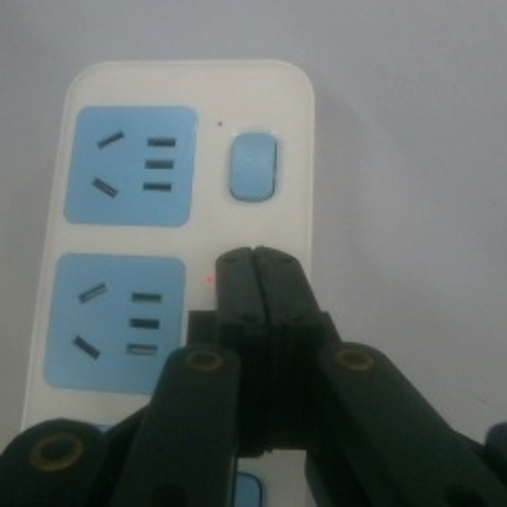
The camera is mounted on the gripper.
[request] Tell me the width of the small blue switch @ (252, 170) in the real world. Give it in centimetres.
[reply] roughly 1.1cm
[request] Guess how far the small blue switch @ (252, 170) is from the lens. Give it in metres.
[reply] roughly 0.117m
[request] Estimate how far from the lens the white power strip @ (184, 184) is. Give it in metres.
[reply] roughly 0.120m
